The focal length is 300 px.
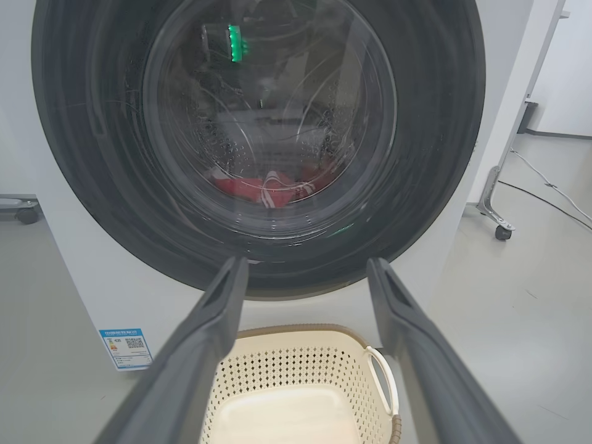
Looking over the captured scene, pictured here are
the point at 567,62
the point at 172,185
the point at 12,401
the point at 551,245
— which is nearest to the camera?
the point at 172,185

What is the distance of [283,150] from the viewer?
1.456 feet

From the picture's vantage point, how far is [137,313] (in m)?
0.46

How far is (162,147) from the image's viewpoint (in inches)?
14.51

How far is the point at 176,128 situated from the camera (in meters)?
0.38

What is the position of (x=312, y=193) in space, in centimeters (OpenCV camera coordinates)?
(2.7, -4.4, 47.1)

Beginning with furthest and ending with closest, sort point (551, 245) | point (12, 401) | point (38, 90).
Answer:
point (551, 245), point (12, 401), point (38, 90)

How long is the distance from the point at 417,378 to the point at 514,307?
0.92m

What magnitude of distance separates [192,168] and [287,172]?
0.14m

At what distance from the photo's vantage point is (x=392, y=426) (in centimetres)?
35.4

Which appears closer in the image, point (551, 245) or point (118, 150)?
point (118, 150)

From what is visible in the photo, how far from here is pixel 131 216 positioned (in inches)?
14.02

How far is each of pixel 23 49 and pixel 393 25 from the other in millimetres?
356

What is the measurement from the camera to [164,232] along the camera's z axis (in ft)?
1.23

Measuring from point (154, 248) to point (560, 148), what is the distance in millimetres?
3160

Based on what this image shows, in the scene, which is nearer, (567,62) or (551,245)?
(551,245)

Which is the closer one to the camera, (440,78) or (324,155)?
(440,78)

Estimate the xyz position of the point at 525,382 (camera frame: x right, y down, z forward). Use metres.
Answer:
(0.469, 0.329, 0.562)

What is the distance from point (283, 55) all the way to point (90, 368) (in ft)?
2.07

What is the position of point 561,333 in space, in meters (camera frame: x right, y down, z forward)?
(0.660, 0.276, 0.681)

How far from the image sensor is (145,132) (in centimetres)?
35.6

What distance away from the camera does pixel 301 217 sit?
0.43 meters

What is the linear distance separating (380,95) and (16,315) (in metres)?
0.86
